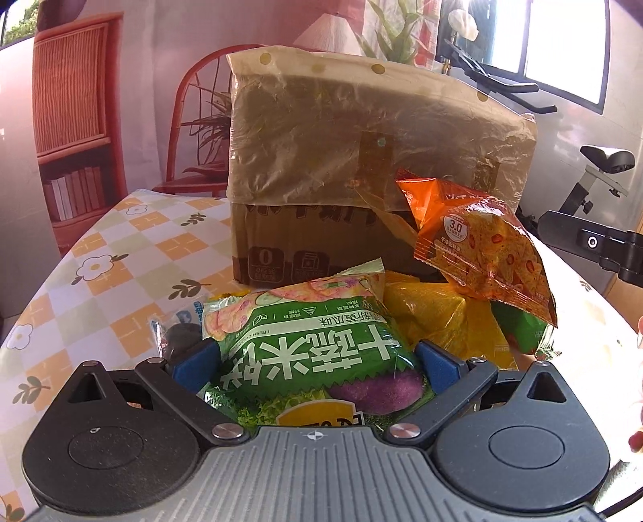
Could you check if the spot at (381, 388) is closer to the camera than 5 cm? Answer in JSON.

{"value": false}

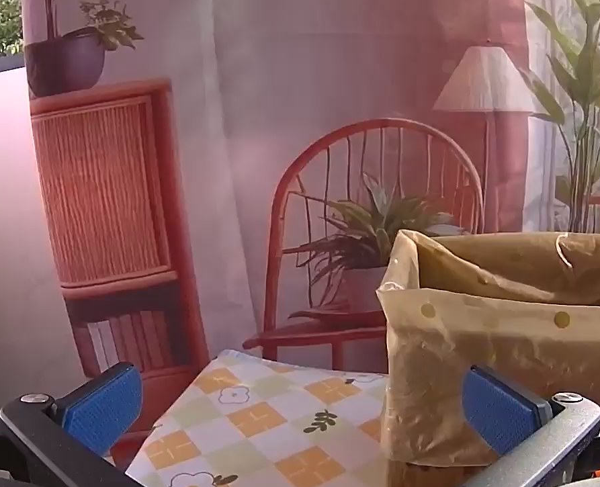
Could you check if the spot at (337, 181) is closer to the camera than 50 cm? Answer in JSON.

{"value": false}

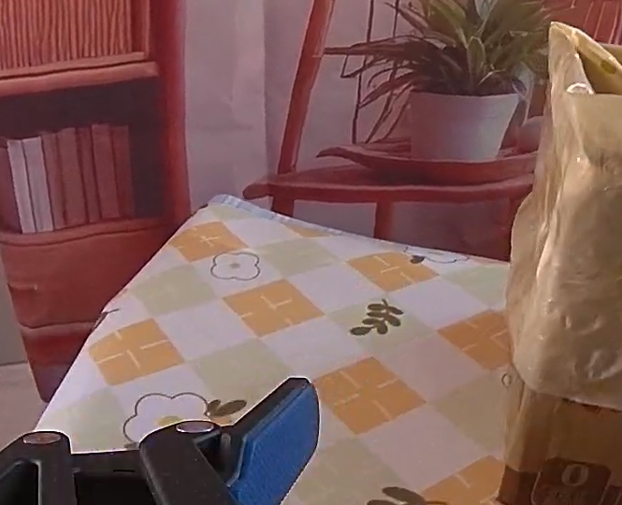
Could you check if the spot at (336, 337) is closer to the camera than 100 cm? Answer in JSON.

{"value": true}

